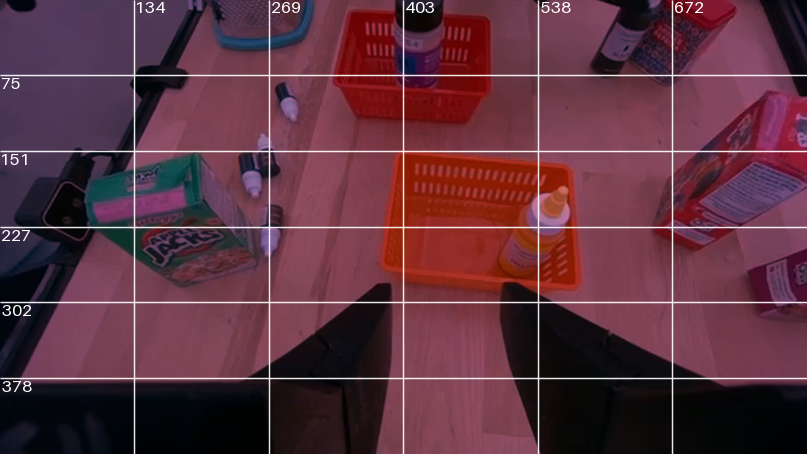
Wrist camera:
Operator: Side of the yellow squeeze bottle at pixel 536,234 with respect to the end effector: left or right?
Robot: Compared with the jaws, the yellow squeeze bottle at pixel 536,234 is off to the right.
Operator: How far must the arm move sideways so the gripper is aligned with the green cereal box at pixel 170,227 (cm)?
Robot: To be in line with the green cereal box at pixel 170,227, the fingertips should slide 17.4 cm to the left.
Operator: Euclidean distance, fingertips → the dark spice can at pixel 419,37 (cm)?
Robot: Right now, the dark spice can at pixel 419,37 is 33.3 cm from the gripper tips.
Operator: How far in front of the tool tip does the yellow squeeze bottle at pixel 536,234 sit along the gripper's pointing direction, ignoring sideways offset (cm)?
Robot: Counting only the direction the gripper points, the yellow squeeze bottle at pixel 536,234 is ahead of the jaw tips by 17.6 cm.
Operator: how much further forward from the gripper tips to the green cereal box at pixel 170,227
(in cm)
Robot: The approach depth from the fingertips to the green cereal box at pixel 170,227 is about 16.9 cm.
